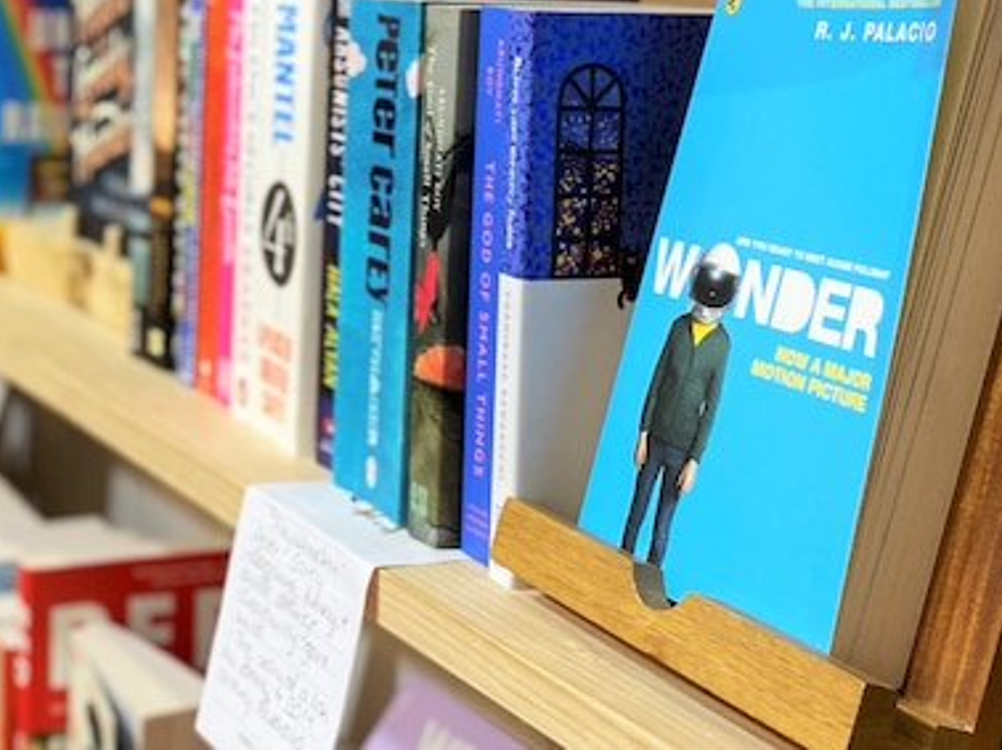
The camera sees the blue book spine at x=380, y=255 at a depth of 99.5 cm.
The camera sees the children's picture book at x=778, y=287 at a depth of 83.2 cm.
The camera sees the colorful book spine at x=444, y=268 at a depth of 95.3 cm.
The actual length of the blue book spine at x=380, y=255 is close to 18.9 cm.
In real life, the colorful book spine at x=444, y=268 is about 19.4 cm long.
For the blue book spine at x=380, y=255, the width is 2.8 cm.
